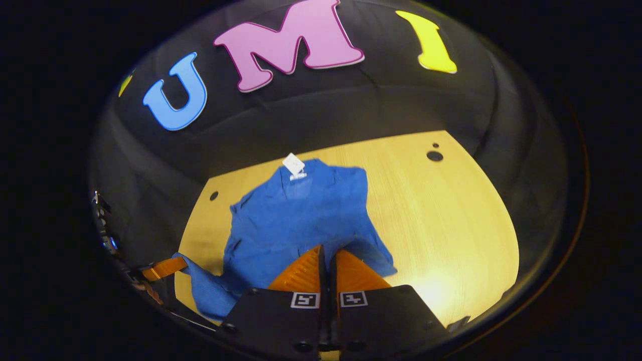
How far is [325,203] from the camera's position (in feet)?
1.316

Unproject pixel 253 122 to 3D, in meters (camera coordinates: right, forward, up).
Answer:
(-0.229, 0.458, 0.234)

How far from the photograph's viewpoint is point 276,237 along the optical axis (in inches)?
14.23

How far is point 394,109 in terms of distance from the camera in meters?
0.423

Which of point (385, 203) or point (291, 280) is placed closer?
point (291, 280)

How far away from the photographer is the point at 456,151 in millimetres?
406

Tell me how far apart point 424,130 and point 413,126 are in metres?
0.062

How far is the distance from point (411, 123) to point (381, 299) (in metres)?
0.590

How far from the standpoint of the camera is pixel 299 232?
14.06 inches

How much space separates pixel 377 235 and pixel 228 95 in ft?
1.923

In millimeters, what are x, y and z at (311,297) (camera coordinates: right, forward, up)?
(-6, 63, -66)

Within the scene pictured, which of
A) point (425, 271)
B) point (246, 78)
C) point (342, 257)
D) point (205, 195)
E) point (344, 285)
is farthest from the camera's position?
point (205, 195)

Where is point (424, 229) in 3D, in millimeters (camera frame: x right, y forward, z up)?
(222, 289, -112)

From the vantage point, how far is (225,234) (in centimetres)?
42.4

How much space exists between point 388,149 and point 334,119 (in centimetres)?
21.5

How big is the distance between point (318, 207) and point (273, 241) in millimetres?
150

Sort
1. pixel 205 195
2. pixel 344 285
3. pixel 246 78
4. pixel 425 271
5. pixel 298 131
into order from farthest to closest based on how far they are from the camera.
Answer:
1. pixel 205 195
2. pixel 298 131
3. pixel 246 78
4. pixel 425 271
5. pixel 344 285

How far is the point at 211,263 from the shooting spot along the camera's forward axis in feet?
1.156

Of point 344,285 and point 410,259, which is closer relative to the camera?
point 344,285

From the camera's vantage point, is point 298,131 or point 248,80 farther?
point 298,131

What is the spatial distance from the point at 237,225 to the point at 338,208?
1.028 feet

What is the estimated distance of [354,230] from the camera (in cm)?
32.4

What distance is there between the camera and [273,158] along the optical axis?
24.65 inches
